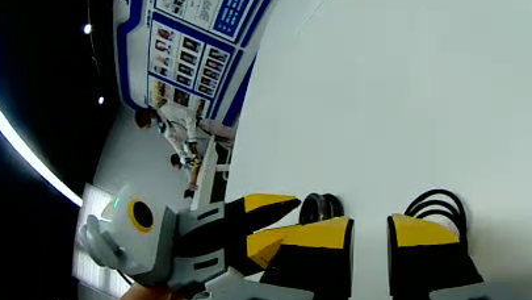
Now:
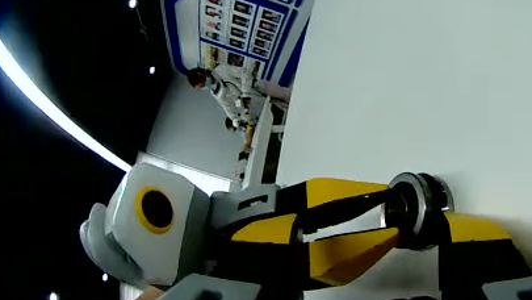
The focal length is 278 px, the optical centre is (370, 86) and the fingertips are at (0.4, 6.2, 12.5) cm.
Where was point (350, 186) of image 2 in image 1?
[274, 198]
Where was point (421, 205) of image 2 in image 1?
[320, 213]
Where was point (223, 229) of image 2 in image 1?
[187, 235]
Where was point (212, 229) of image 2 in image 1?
[179, 235]
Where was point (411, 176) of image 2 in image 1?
[316, 196]
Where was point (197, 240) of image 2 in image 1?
[169, 241]
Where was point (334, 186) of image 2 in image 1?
[263, 199]
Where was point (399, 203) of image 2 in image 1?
[307, 212]
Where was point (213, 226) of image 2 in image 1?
[180, 233]
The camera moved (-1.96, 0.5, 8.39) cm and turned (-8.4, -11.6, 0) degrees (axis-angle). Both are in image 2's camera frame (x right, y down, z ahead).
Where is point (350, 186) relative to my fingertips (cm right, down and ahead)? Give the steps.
Match in image 1: (274, 198)
Lens distortion: too large to triangulate
Depth by eye: about 14.8 cm
Right of the camera: about -1.2 cm
Down from the camera: about 5.5 cm
From the fingertips = (right, down, depth) - fingertips = (-1.2, 5.5, 14.8) - (0.4, 6.2, 12.5) = (-1.6, -0.7, 2.3) cm
Would closing now pinch that exact spot? no
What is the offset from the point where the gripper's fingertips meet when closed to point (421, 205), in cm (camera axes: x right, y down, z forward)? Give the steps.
Match in image 1: (320, 213)
Lens distortion: too large to triangulate
Depth by eye: about 12.2 cm
Right of the camera: about 2.4 cm
Down from the camera: about 5.6 cm
From the fingertips = (right, down, depth) - fingertips = (2.4, 5.6, 12.2) - (0.4, 6.2, 12.5) = (2.0, -0.6, -0.3) cm
Would closing now pinch that exact spot? maybe
